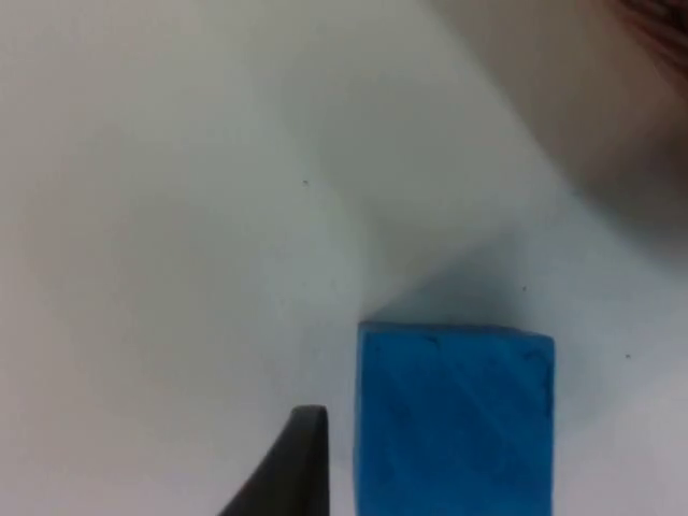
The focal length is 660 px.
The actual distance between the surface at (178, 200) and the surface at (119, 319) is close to 4.3 cm.
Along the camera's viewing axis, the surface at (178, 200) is 21.5 cm out.
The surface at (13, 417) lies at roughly 21.2 cm from the camera.
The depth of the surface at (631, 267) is 21.5 cm.
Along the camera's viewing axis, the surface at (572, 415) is 21.3 cm out.
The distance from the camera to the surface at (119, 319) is 21.3 cm.
